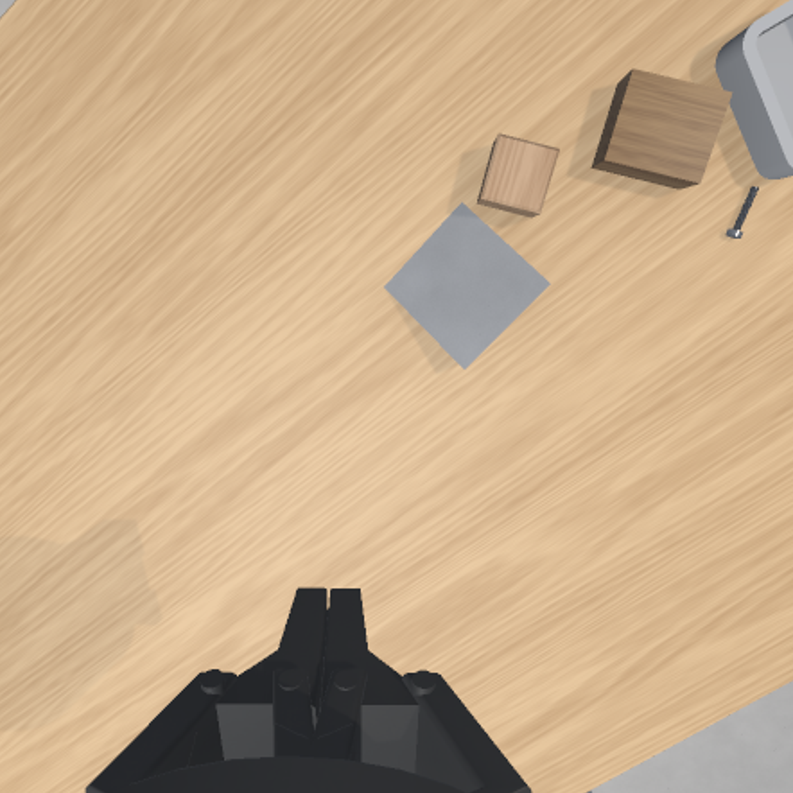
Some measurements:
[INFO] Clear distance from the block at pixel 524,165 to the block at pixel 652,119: 0.022 m
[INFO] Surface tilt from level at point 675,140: 0°
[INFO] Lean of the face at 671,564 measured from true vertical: 90°
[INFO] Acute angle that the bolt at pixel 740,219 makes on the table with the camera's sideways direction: 72°
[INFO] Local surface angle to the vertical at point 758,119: 0°
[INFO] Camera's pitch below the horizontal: 78°
